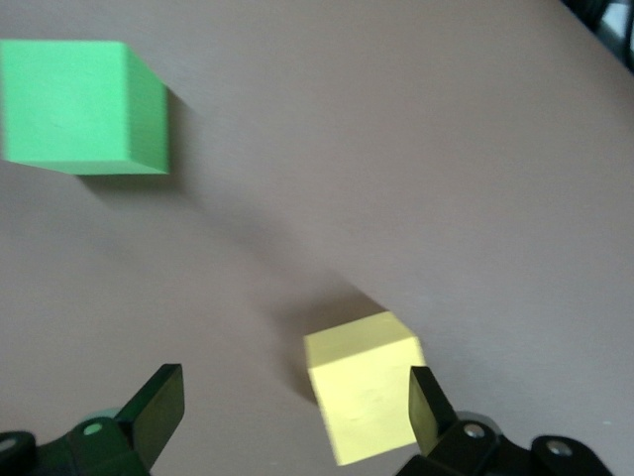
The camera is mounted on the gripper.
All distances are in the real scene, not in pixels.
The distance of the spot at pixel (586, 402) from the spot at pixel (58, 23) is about 458 millimeters.
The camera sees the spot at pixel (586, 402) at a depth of 289 millimeters.
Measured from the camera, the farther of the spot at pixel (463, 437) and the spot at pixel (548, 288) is the spot at pixel (548, 288).
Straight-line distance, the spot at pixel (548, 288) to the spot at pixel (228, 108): 262 millimeters.
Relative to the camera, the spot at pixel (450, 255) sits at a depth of 274 millimeters.
